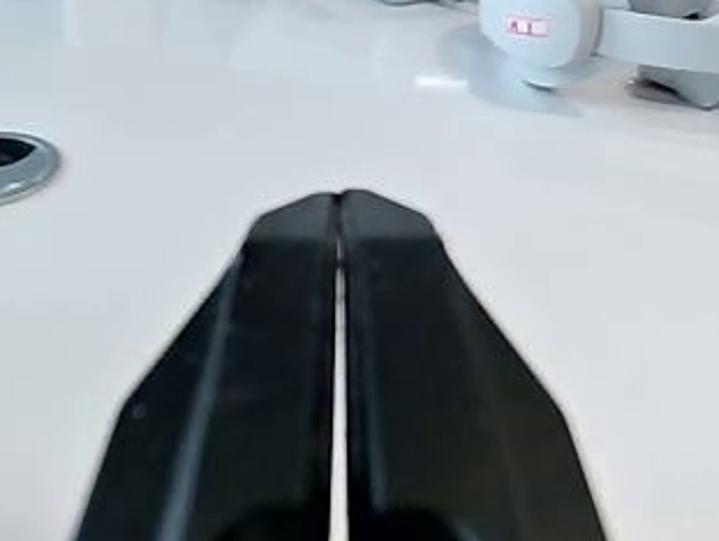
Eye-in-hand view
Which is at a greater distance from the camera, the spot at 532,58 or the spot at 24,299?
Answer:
spot at 532,58
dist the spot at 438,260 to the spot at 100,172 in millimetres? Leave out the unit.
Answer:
235
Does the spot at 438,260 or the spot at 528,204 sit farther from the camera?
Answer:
spot at 528,204
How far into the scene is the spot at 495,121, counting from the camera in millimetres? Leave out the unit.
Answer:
359
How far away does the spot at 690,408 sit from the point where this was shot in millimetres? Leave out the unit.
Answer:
212
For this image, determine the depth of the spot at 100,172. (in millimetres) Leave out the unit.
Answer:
281
